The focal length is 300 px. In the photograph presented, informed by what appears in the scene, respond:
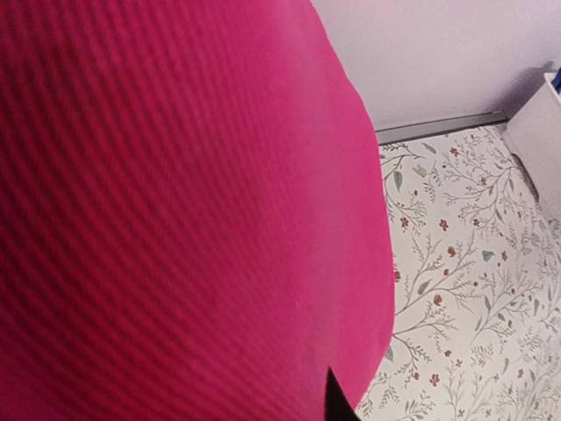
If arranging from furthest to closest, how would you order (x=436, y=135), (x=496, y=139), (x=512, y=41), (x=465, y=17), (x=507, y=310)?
1. (x=496, y=139)
2. (x=436, y=135)
3. (x=507, y=310)
4. (x=512, y=41)
5. (x=465, y=17)

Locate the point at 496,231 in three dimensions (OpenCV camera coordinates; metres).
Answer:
(0.358, 0.042, 0.399)

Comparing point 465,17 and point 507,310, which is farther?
point 507,310

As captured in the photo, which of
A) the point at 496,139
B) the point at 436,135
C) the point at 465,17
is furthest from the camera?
the point at 496,139

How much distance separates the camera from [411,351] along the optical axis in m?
0.31

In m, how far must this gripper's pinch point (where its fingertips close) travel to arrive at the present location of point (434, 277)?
0.33

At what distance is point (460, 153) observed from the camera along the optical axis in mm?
443

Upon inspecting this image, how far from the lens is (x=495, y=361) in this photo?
1.044 feet

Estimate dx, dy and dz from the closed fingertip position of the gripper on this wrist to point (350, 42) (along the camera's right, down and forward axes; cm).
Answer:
(6.3, -19.6, 13.8)

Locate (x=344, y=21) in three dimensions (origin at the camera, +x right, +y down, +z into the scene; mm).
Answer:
(54, -149, 206)

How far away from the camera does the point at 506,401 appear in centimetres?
29.6

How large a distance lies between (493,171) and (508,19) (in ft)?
0.94

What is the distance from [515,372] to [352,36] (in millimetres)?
520

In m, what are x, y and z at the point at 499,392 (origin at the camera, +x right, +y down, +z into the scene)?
(0.330, 0.278, 0.301)

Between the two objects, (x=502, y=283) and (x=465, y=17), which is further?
(x=502, y=283)

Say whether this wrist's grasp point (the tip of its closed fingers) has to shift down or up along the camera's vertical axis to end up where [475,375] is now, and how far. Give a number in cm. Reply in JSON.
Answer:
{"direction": "down", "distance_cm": 18.3}

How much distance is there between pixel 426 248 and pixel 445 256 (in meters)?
0.04

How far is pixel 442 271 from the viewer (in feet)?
1.16

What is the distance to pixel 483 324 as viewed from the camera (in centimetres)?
33.7

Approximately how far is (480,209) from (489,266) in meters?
0.09

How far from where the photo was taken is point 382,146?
0.41 meters

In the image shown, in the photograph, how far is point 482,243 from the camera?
38.5cm

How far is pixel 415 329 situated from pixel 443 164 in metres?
0.26

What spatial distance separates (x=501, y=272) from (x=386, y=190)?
24.4cm

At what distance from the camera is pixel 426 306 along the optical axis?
0.33m

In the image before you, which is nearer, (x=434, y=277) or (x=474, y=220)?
(x=434, y=277)
